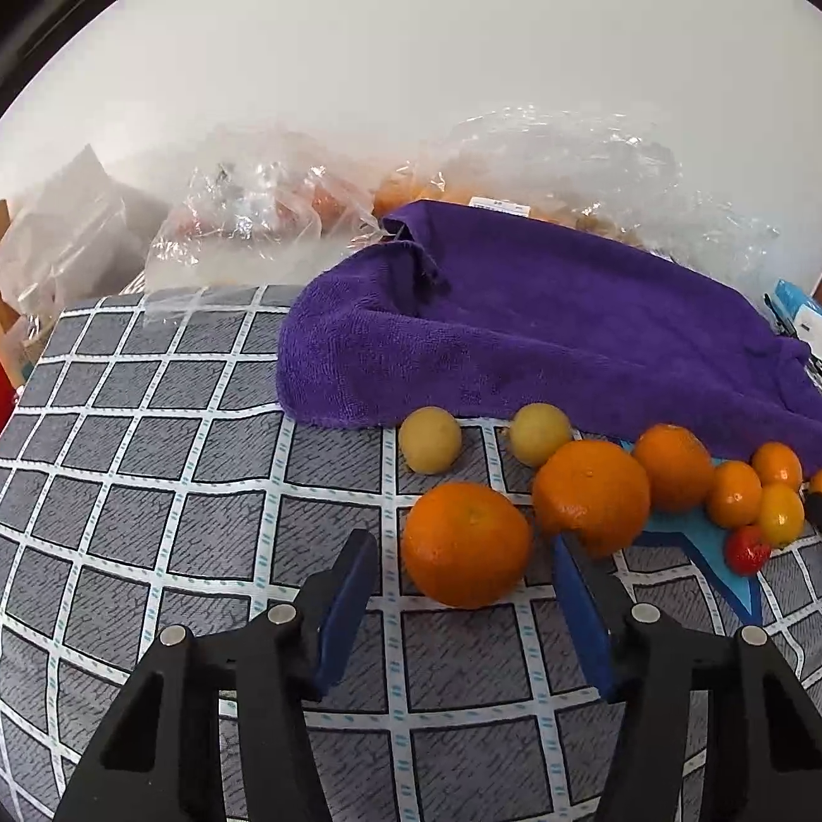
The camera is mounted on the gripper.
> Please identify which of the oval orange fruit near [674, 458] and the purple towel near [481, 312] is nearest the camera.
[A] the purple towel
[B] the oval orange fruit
B
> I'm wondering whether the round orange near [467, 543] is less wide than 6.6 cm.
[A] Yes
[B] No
A
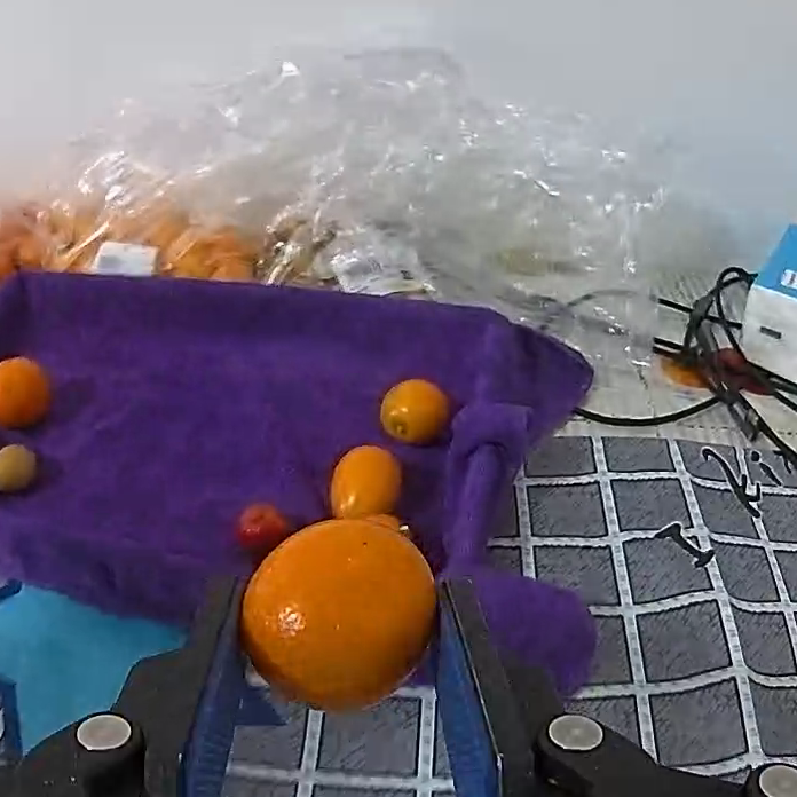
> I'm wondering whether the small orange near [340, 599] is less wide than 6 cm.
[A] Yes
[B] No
A
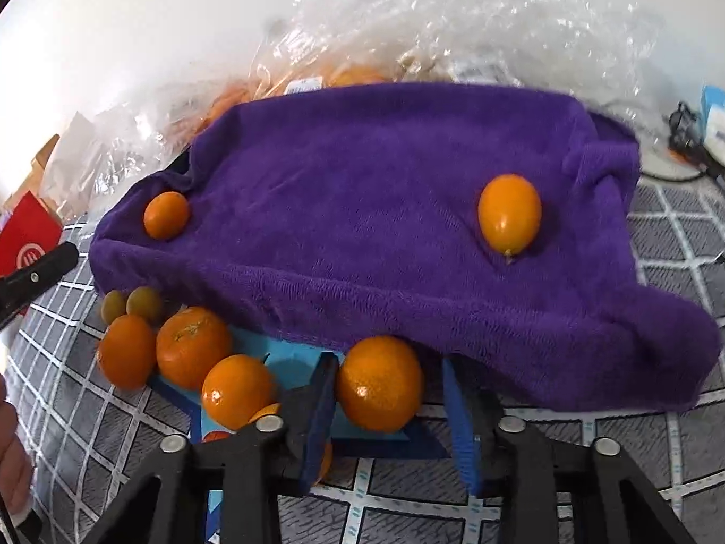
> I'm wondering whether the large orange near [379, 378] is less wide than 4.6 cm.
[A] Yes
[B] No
A
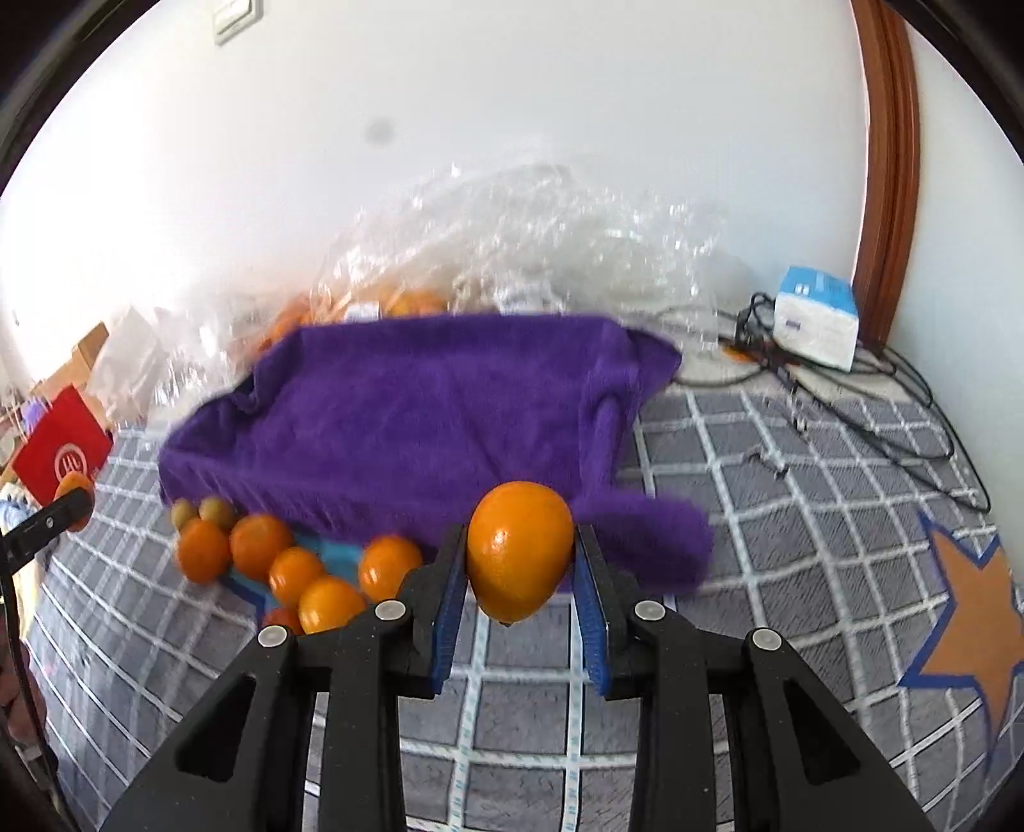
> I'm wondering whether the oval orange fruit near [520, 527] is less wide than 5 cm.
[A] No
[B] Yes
B
